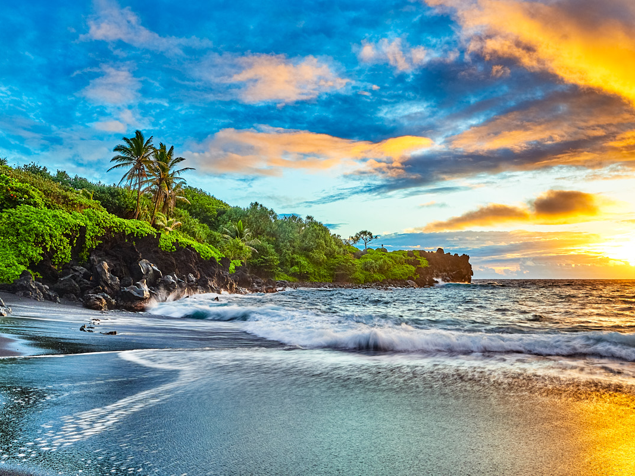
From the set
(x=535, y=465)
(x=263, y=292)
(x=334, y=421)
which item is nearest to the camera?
(x=535, y=465)

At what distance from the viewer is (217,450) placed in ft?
10.0

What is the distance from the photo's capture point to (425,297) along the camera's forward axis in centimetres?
3501

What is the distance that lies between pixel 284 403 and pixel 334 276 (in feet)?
225

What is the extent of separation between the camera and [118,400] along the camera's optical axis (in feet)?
14.0

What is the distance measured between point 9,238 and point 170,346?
14470 millimetres

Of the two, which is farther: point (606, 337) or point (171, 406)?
point (606, 337)

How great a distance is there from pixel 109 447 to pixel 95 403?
1.40 meters

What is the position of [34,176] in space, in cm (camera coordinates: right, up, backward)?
(-1754, 380, -2442)

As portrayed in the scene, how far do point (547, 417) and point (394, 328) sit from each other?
7.57m

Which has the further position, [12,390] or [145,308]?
[145,308]

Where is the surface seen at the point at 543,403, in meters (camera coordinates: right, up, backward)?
(2.59, -1.91, -4.97)

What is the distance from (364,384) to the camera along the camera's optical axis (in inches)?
221

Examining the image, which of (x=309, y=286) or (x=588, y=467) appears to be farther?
(x=309, y=286)

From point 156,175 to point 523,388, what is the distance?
35.0 metres

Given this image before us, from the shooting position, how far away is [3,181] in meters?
19.7

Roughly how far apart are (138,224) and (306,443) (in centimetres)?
2417

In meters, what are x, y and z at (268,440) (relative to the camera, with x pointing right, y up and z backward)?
(-0.40, -1.64, -3.31)

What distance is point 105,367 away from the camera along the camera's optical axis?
19.5 ft

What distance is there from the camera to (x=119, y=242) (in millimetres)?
22502

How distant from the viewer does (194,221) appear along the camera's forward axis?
1938 inches

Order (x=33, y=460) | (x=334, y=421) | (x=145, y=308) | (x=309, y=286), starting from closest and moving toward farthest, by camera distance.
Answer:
(x=33, y=460)
(x=334, y=421)
(x=145, y=308)
(x=309, y=286)

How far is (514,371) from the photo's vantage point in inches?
270
